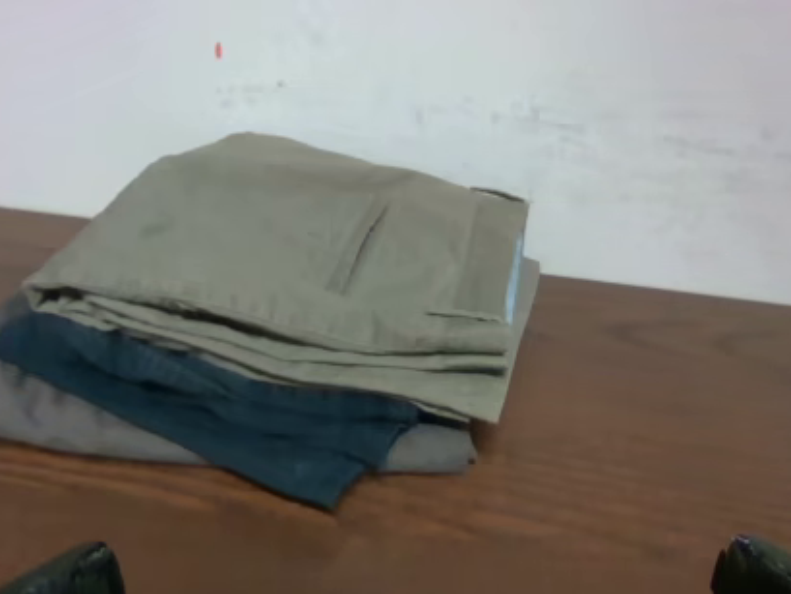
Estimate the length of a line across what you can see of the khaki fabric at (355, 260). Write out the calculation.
Real size ≈ 26.6 cm
Edges: (93, 222), (508, 283)
Size in pixels = √((508 − 93)² + (283 − 222)²) = 419 px
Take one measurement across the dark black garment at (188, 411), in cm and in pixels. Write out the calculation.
Real size ≈ 20.8 cm
Edges: (22, 371), (384, 459)
Size in pixels = √((384 − 22)² + (459 − 371)²) = 373 px
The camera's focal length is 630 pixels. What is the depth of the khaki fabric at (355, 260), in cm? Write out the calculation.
Distance from the camera = focal length × real size / size in pixels = 630 × 26.6 / 419 = 40.0 cm
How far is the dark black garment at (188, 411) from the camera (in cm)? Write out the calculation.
Distance from the camera = focal length × real size / size in pixels = 630 × 20.8 / 373 = 35.1 cm
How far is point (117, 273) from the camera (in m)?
0.348
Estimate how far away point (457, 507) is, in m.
0.339
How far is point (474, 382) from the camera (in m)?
0.353
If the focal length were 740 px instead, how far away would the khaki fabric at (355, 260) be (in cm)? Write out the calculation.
Distance from the camera = focal length × real size / size in pixels = 740 × 26.6 / 419 = 47.0 cm
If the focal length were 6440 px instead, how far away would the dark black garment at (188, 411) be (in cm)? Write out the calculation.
Distance from the camera = focal length × real size / size in pixels = 6440 × 20.8 / 373 = 359.1 cm
